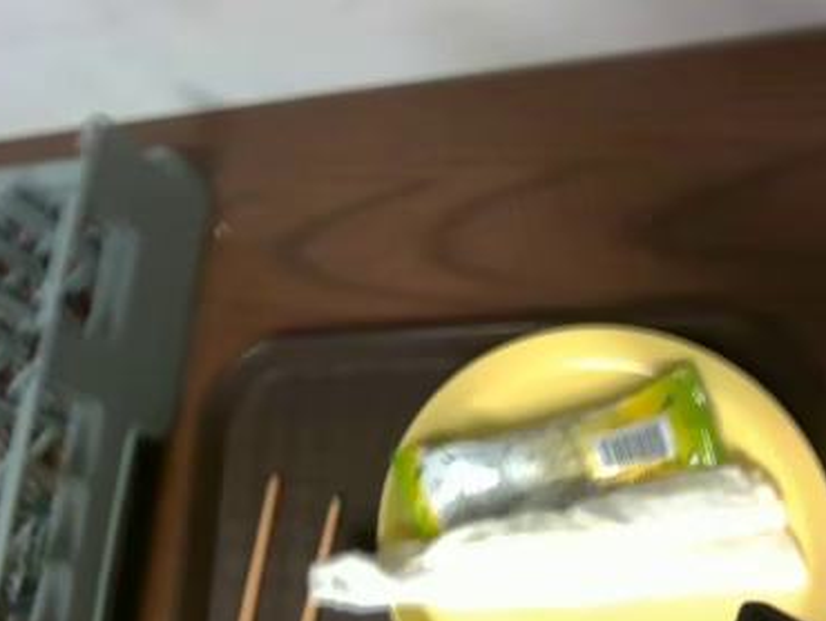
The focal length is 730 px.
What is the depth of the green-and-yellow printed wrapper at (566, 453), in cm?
31.0
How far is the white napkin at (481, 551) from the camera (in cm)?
30.3
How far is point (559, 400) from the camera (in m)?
0.337
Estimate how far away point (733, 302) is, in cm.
33.4
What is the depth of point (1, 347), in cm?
45.3
